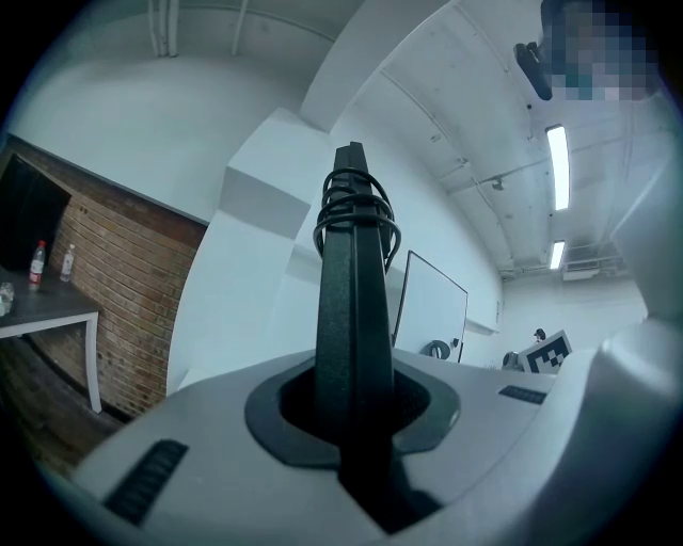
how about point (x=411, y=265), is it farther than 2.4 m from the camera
No.
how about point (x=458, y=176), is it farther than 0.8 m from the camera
Yes.
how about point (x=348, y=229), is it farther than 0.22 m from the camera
No.
